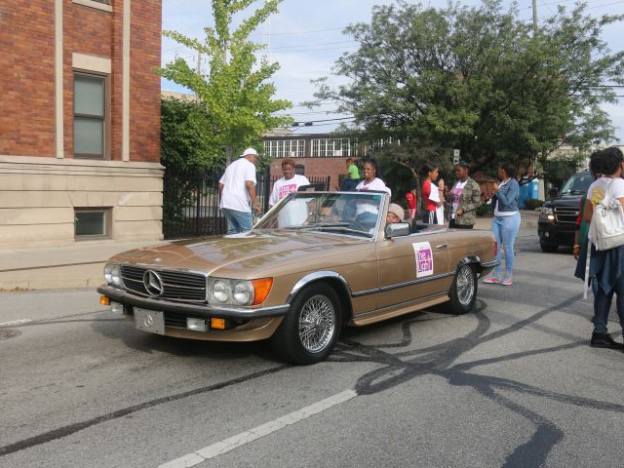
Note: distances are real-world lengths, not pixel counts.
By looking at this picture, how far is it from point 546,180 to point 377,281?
28.5 meters

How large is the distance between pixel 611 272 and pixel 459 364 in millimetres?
1680

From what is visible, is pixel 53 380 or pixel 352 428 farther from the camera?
pixel 53 380

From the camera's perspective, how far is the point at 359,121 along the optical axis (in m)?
29.1

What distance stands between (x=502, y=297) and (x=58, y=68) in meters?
10.1

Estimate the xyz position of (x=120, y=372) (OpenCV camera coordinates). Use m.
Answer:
(-1.47, 1.07, 4.83)

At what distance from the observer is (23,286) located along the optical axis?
362 inches

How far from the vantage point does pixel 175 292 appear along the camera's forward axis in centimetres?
478

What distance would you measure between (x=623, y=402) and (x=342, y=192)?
3.15m

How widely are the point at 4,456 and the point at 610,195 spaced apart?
5043mm

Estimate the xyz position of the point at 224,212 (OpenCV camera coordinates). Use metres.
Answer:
(-1.41, -0.35, 10.15)

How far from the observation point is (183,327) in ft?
15.5

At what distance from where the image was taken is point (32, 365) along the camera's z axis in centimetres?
507

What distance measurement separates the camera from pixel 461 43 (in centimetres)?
2695

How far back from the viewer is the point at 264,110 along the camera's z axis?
1398 centimetres

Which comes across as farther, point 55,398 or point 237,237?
point 237,237

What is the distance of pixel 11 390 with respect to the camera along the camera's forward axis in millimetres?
4434

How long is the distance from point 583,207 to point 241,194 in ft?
17.7

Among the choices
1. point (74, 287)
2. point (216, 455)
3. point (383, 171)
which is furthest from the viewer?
point (383, 171)

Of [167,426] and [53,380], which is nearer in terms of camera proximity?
[167,426]

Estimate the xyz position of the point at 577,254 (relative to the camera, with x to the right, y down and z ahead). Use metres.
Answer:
(2.64, 0.21, 6.18)

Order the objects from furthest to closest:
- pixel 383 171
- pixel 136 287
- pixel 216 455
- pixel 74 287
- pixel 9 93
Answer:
pixel 383 171, pixel 9 93, pixel 74 287, pixel 136 287, pixel 216 455

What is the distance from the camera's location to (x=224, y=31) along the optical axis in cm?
1394
